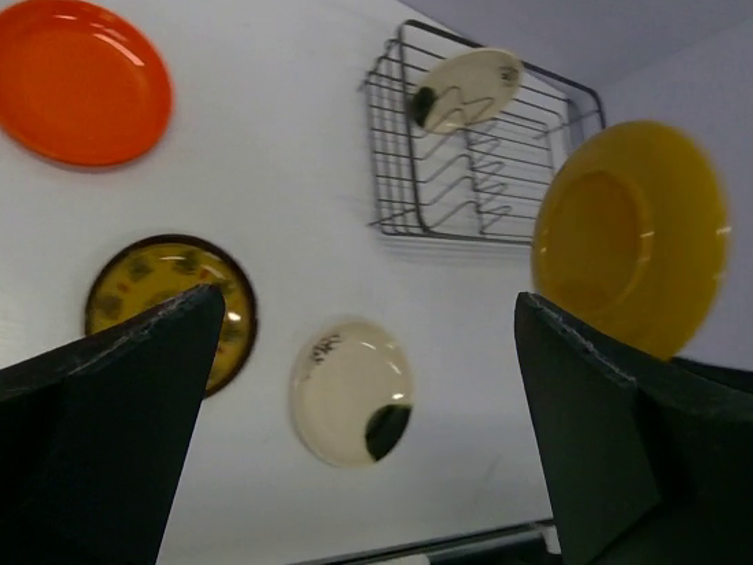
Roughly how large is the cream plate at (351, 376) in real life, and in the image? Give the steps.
Physical size ≈ 15.0 cm
Edge pixels: (351, 321), (351, 465)
Size in the image = 465 - 321 = 144 px
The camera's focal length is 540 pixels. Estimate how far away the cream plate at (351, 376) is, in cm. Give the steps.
Distance = focal length * physical size / size in the image = 540 * 15.0 / 144 = 56.2 cm
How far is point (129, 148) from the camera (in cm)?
48.4
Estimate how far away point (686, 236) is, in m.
0.270
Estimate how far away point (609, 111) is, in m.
0.958
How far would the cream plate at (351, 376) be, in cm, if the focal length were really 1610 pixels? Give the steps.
Distance = focal length * physical size / size in the image = 1610 * 15.0 / 144 = 167.7 cm
